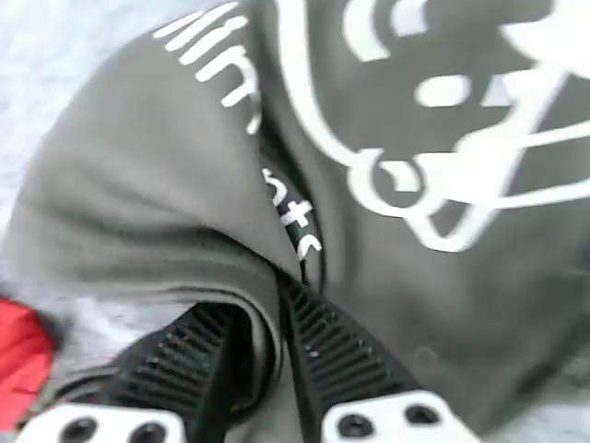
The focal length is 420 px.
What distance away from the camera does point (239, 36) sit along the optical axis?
143 millimetres

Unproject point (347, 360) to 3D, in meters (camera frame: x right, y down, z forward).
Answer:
(0.015, 0.035, 0.103)

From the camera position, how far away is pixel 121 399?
8.9 centimetres

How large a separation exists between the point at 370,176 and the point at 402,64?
40 mm

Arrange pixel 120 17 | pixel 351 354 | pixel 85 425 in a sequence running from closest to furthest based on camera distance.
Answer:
pixel 85 425 < pixel 351 354 < pixel 120 17

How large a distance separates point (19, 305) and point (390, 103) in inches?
6.06

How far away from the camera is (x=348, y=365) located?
0.101 meters

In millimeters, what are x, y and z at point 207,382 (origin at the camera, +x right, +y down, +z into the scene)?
(-18, 38, 97)

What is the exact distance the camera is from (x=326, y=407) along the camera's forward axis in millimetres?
89

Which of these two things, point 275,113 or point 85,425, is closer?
point 85,425

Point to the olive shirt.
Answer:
(185,185)

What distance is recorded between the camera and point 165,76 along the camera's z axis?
14.4 cm

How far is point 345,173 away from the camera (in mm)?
154

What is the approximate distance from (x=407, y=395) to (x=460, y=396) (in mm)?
92

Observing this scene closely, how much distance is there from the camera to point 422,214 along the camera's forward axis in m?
0.153

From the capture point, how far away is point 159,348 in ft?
0.346
